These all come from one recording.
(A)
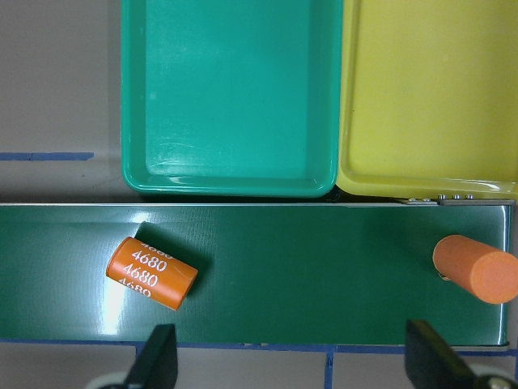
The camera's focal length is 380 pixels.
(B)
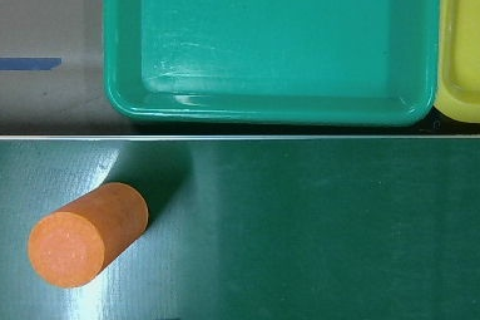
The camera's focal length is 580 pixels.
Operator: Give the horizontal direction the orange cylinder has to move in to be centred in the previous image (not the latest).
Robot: Right.
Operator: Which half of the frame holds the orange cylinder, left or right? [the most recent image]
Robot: Left.
